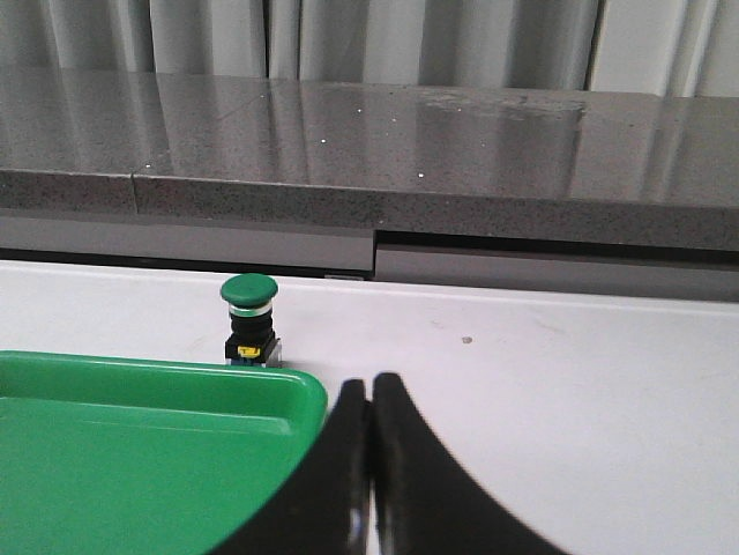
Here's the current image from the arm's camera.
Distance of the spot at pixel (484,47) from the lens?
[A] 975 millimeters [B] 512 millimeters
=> A
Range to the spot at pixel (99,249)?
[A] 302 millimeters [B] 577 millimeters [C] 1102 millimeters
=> B
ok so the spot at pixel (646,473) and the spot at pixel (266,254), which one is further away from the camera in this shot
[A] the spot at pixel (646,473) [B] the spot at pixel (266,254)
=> B
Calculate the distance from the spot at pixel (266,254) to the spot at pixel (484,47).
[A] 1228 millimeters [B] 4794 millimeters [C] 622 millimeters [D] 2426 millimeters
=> C
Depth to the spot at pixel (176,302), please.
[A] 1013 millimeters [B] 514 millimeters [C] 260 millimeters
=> B
